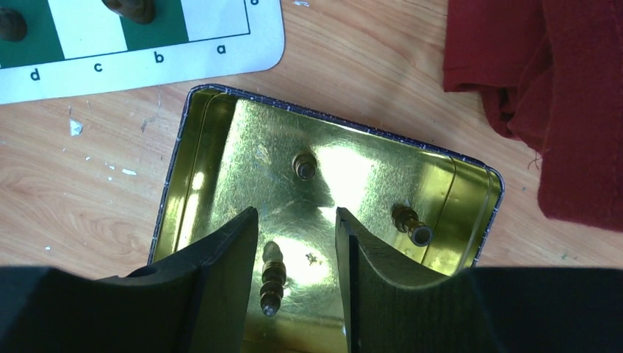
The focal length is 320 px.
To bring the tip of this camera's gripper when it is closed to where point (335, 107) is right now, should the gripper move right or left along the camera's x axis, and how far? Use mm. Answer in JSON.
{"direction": "right", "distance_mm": 23}

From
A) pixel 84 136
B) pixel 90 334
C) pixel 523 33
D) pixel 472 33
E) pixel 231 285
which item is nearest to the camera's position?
pixel 90 334

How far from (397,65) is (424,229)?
105 millimetres

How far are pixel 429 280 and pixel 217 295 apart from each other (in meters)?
0.051

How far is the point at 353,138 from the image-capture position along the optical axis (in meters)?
0.206

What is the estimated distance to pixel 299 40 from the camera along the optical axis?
0.635 ft

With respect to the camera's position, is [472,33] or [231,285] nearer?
[231,285]

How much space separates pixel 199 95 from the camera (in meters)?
0.154

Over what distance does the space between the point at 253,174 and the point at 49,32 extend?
5.69 inches

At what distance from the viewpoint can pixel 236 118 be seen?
0.650ft

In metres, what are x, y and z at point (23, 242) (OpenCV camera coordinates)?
(-0.191, 0.045, 0.209)

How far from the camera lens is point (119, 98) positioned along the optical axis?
0.194 metres

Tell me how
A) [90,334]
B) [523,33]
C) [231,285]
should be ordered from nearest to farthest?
[90,334] < [231,285] < [523,33]

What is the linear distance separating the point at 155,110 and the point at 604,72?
208 millimetres

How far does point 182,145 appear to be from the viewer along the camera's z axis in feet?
0.531

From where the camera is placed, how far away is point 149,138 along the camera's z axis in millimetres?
200

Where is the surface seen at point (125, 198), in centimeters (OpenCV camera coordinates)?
(-12.1, 1.6, 20.7)

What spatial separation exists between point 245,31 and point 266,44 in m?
0.015

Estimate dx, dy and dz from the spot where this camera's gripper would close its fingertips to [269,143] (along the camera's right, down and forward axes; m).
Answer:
(-0.019, -0.039, 0.054)

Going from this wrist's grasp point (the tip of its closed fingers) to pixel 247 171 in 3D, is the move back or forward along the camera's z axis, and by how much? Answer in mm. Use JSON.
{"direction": "forward", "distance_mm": 58}

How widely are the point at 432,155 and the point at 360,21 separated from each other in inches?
3.80

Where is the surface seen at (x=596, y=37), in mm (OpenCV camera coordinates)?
(75, -35, 81)

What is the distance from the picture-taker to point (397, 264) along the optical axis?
0.080 meters

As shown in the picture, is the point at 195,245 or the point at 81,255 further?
the point at 81,255

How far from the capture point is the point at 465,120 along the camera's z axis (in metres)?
0.210

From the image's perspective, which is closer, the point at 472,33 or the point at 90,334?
the point at 90,334

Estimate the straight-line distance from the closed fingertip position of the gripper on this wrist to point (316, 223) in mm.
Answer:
71
